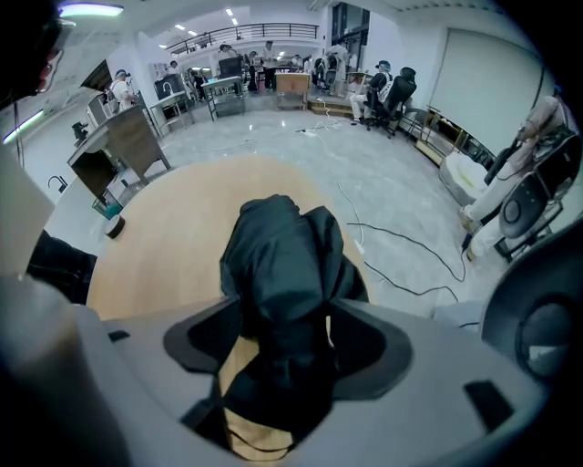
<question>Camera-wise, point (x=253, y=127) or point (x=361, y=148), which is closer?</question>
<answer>point (x=361, y=148)</answer>
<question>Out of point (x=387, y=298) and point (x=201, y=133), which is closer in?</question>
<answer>point (x=387, y=298)</answer>
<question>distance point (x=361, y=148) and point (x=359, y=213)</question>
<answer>1.047 m</answer>
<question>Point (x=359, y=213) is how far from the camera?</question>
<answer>0.775 m</answer>
